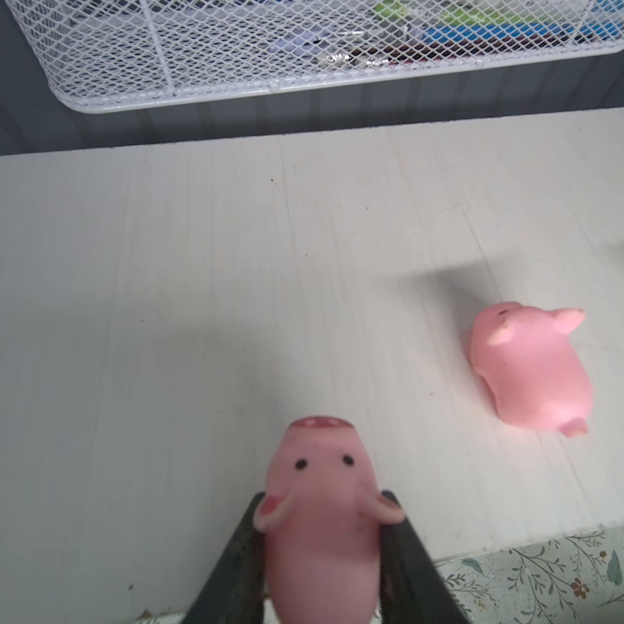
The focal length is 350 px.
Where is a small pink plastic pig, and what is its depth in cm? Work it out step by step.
Pixel: (324, 508)
Edge pixels: (259, 505), (378, 542)
Apparent size = √((378 - 259)² + (542 - 505)²) = 125 px
Actual size ≈ 2.8 cm
Depth = focal length × actual size / apparent size = 350 × 2.8 / 125 = 7.8 cm
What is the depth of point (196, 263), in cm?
15.9
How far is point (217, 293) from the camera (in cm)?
15.2
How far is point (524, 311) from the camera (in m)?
0.124
